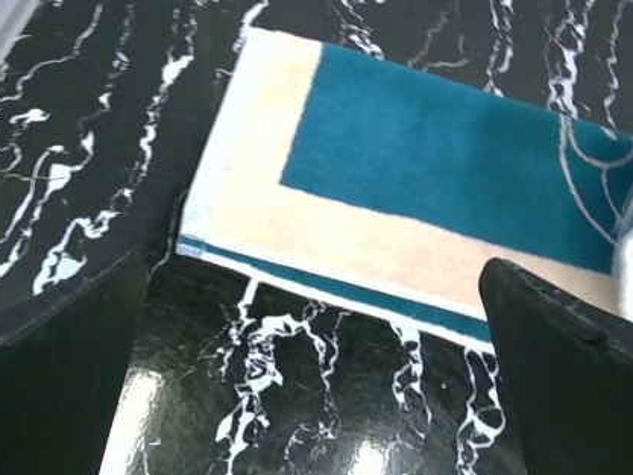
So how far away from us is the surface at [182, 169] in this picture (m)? 0.398m.
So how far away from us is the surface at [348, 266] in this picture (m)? 0.385m.
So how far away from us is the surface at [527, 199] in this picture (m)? 0.414m.
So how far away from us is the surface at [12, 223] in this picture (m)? 0.374m.
